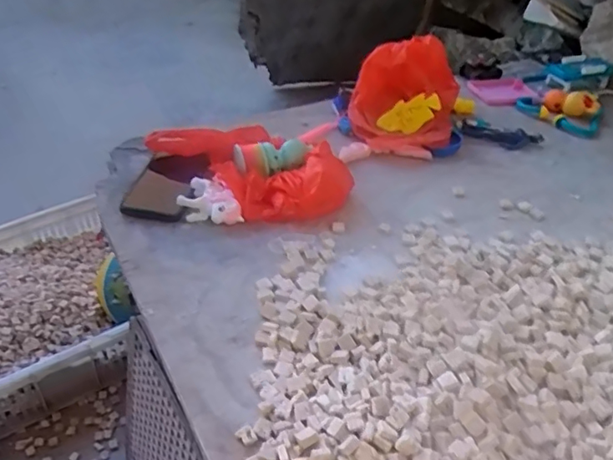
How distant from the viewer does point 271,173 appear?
76.1cm

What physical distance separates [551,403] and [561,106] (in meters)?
0.642

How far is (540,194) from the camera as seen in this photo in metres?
0.813

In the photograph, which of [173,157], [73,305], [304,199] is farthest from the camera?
[73,305]

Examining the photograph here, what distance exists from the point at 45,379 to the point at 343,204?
0.647 metres

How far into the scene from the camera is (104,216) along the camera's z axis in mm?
705

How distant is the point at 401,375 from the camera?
52.6 centimetres

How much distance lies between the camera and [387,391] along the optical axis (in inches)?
19.76

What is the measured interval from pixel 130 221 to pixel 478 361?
1.460 ft

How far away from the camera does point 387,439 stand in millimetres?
464

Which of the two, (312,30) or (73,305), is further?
(312,30)

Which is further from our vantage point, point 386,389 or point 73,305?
point 73,305

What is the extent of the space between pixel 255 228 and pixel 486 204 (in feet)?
1.067

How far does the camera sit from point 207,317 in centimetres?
61.1

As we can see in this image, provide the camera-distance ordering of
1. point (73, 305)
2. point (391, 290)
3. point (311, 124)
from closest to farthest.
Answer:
point (391, 290) → point (311, 124) → point (73, 305)

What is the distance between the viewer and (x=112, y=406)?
1094 mm

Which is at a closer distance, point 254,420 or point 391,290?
point 254,420

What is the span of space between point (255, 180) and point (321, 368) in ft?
0.969

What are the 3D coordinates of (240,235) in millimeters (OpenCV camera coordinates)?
(-84, 6, 709)

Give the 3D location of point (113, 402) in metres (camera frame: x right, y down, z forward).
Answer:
(-0.386, 0.347, 1.101)

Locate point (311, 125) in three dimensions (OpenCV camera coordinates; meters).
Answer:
(0.009, -0.176, 0.945)

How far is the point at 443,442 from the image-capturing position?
1.521 feet

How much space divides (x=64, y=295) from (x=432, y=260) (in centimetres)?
76.5
